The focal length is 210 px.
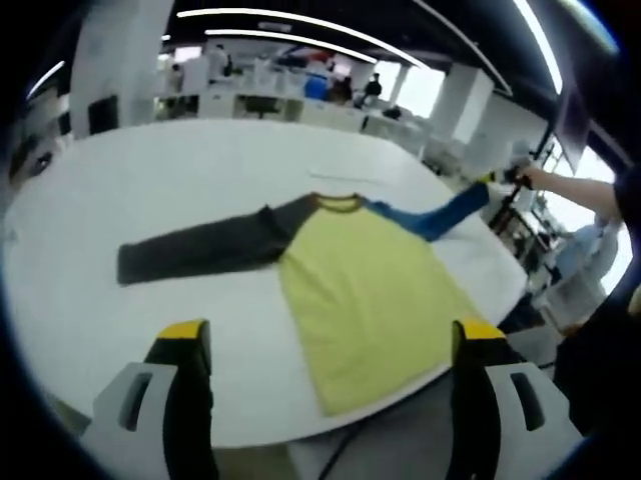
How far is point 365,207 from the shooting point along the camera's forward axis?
0.535 m

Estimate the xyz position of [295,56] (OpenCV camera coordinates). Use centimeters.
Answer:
(-92.9, -493.1, 433.1)

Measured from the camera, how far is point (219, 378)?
0.602 ft

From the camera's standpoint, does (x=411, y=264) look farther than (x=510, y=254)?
No

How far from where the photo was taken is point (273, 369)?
0.215 meters

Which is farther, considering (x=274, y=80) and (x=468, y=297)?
(x=274, y=80)

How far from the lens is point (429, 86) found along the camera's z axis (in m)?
4.007

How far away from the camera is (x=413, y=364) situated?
0.258 meters

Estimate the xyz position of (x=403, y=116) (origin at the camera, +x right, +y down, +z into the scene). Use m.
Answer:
(1.210, -1.932, 2.972)

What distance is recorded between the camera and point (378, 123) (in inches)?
110.00

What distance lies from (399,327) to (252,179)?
1.524 ft

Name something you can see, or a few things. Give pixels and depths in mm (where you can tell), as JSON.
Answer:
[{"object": "long-sleeved garment", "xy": [366, 280], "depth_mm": 361}, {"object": "blue sleeve", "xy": [436, 215], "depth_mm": 522}, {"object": "dark grey sleeve", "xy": [200, 245], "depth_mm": 313}, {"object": "white tabletop", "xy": [120, 190]}]

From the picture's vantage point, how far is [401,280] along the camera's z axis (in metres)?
0.382

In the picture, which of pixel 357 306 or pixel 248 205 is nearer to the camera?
pixel 357 306

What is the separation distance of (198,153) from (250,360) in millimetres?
609

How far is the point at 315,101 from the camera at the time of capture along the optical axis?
2045 mm

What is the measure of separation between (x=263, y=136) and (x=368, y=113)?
2.099 meters

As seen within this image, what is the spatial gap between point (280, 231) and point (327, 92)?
2402mm
